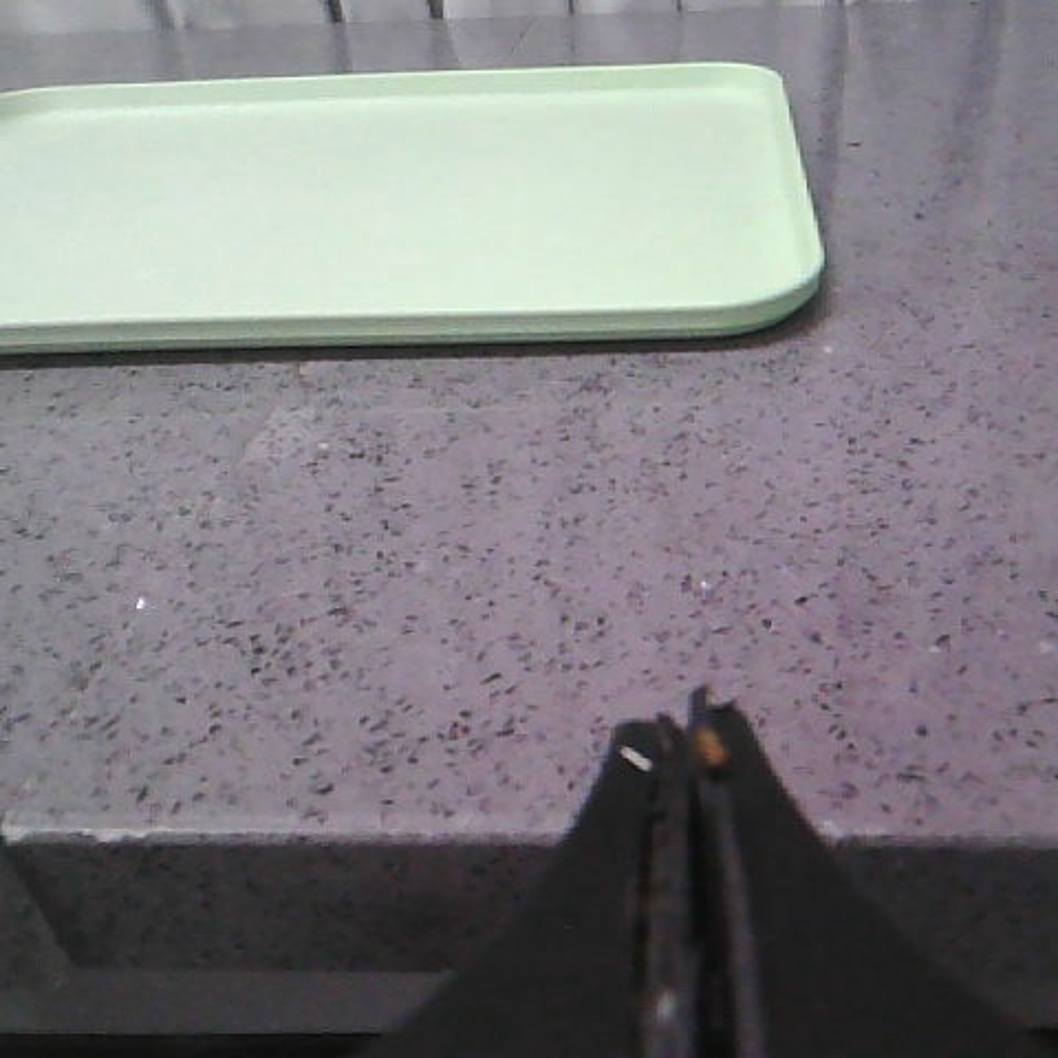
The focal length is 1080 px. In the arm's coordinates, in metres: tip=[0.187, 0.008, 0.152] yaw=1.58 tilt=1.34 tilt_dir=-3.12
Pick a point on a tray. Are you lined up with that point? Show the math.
Tray: at (682, 155)
Where the gripper would land if it went straight down: (718, 1050)
Error right in the picture ≈ 0.003 m
Error up in the picture ≈ 0.362 m
Picture right, in the arm's axes = (cos(yaw), sin(yaw)) = (cos(1.58), sin(1.58)) = (-0.009, 1.000)
Picture up, in the arm's axes = (-sin(yaw), cos(yaw)) = (-1.000, -0.009)
Move = error right * picture right + error up * picture up = 0.003 * (-0.009, 1.000) + 0.362 * (-1.000, -0.009) = (-0.362, 0.000) m
New position = tip + move = (0.187, 0.008) + (-0.362, 0.000) = (-0.175, 0.008) m
Distance to move = sqrt((-0.362)^2 + 0.000^2) = 0.362 m
Lined up (within 0.02 m)? 0.362 >= 0.02, so no
